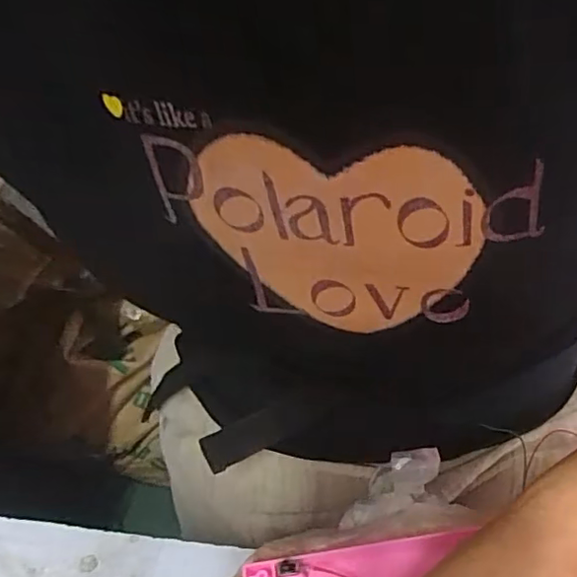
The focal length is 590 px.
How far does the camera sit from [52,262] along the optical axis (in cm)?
87.8

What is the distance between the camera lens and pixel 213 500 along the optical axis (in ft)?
1.293

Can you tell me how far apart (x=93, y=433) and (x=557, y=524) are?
0.877m

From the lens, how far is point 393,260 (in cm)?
22.0

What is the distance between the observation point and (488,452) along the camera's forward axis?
0.347 meters

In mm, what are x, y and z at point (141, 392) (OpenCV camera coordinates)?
(-214, 167, 964)

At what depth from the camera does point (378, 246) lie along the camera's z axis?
0.714 feet

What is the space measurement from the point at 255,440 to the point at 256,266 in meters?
0.143

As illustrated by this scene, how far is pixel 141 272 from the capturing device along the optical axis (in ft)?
1.118

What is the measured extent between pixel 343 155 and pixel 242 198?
0.135 ft

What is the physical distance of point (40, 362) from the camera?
943mm

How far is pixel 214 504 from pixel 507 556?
10.46 inches

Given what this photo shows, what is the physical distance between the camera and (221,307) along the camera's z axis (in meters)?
0.359

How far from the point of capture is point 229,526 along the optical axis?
0.380 metres

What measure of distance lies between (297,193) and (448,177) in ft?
0.167

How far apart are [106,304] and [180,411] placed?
1.642ft

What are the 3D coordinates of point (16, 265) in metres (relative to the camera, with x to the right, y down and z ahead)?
(-0.319, -0.012, 0.850)

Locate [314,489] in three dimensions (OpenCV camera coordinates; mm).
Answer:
(16, 132, 375)

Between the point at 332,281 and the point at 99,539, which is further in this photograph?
the point at 99,539
